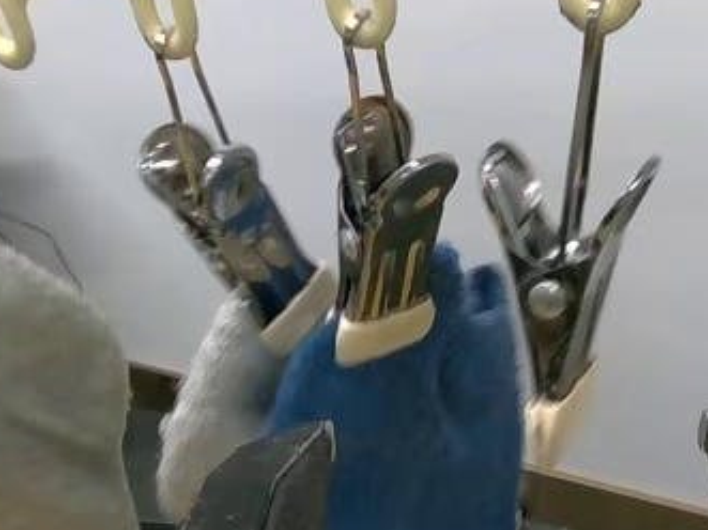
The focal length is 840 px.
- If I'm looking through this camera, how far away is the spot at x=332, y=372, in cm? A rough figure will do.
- approximately 19 centimeters
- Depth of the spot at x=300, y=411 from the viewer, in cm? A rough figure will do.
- approximately 19 centimeters
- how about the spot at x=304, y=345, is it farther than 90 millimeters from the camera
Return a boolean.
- true
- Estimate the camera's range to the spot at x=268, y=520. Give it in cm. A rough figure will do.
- approximately 7 centimeters
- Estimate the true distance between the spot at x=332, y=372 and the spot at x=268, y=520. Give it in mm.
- approximately 117 millimeters
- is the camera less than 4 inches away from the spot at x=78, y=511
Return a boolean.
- false
